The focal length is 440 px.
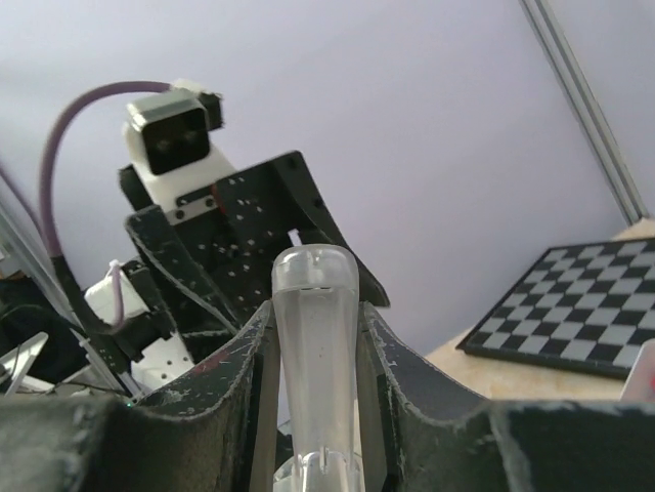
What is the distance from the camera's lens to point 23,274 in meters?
0.787

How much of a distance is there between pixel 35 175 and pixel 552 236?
97.7cm

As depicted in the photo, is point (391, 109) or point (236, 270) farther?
point (391, 109)

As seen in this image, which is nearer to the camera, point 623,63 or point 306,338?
point 306,338

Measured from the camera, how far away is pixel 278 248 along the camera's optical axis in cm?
29.2

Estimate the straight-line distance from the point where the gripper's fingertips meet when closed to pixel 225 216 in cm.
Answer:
15.7

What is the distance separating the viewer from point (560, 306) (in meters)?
0.686

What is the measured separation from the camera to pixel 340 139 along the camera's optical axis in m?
0.816

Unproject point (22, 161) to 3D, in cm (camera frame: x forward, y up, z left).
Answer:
(77.9, 14.8, 53.7)

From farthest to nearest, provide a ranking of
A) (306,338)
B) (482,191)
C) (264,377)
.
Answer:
(482,191)
(306,338)
(264,377)

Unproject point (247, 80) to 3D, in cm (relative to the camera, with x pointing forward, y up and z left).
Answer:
(78.8, 29.3, 14.2)

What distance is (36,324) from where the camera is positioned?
0.783 metres

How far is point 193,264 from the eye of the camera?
244mm

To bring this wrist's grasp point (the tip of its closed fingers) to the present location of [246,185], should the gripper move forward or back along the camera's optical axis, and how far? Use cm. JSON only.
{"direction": "forward", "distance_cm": 14.0}

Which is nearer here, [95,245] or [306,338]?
[306,338]

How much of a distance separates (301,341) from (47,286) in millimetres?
835

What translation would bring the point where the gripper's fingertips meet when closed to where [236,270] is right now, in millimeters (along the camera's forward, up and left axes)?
(135, 6, 56)

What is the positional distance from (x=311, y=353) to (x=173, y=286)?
0.171 meters

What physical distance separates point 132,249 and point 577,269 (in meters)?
0.790

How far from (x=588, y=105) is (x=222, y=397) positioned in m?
0.946

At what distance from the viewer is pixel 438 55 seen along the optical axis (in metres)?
0.806

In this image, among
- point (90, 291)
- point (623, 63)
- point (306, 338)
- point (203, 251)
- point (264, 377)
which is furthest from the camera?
point (623, 63)

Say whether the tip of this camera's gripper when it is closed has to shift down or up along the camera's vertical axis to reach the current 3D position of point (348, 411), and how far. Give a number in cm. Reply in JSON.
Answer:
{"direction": "down", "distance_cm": 2.2}

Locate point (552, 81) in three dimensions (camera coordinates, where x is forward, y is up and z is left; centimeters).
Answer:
(82.8, 31.1, -42.6)

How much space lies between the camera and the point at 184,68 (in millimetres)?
777

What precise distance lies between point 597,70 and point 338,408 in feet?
2.900

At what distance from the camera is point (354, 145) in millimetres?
820
